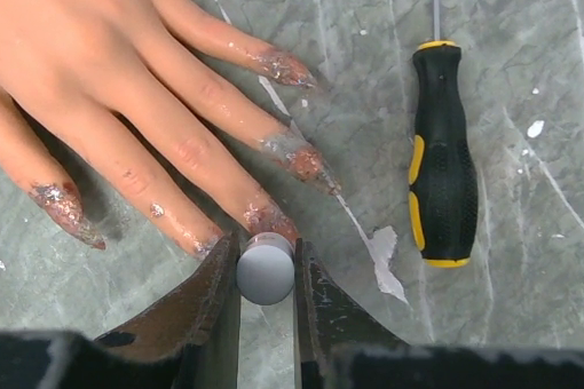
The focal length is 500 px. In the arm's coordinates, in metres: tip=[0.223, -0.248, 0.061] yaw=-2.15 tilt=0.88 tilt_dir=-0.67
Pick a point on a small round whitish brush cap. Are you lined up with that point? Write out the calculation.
Small round whitish brush cap: at (265, 264)
Spot straight below the gripper: (272, 248)
Gap right in the image ~ -0.003 m
Gap up in the image ~ -0.001 m
Image right, in the arm's axes = (cos(yaw), sin(yaw)) = (cos(-2.15), sin(-2.15)) = (-0.547, -0.837)
Image up, in the arm's axes = (-sin(yaw), cos(yaw)) = (0.837, -0.547)
Move = gap right * image right + gap up * image up = -0.003 * (-0.547, -0.837) + (-0.001) * (0.837, -0.547) = (0.001, 0.003) m
New position = tip + move = (0.223, -0.248) + (0.001, 0.003) = (0.224, -0.245) m
Distance to move = sqrt(0.001**2 + 0.003**2) = 0.003 m
Lined up (within 0.02 m)? 0.003 < 0.02, so yes
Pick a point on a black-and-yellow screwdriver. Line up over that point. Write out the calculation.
Black-and-yellow screwdriver: at (441, 169)
Spot straight below the gripper: (272, 248)
Gap right in the image ~ 0.062 m
Gap up in the image ~ 0.025 m
Image right, in the arm's axes = (cos(yaw), sin(yaw)) = (cos(-2.15), sin(-2.15)) = (-0.547, -0.837)
Image up, in the arm's axes = (-sin(yaw), cos(yaw)) = (0.837, -0.547)
Move = gap right * image right + gap up * image up = 0.062 * (-0.547, -0.837) + 0.025 * (0.837, -0.547) = (-0.013, -0.066) m
New position = tip + move = (0.223, -0.248) + (-0.013, -0.066) = (0.210, -0.314) m
Distance to move = sqrt((-0.013)**2 + (-0.066)**2) = 0.067 m
Lined up to begin with (within 0.02 m)? 0.067 >= 0.02, so no
